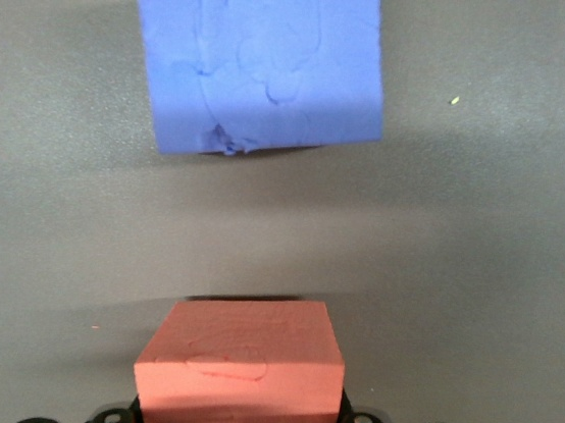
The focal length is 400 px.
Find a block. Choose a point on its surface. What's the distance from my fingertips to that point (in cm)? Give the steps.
Where the fingertips would meet: at (247, 398), depth ≈ 16.4 cm
Block: at (241, 377), depth ≈ 11.6 cm
Ahead = object depth - fingertip depth = 11.6 - 16.4 = -4.8 cm
Right of the fingertips ≈ 0.1 cm
Down from the fingertips ≈ -2.4 cm
Straight-line distance = sqrt(ahead^2 + right^2 + down^2) = sqrt((-4.8)^2 + 0.1^2 + (-2.4)^2) = 5.4 cm
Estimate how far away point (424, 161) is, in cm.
16.8
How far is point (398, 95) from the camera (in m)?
0.160
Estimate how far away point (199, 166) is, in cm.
16.4
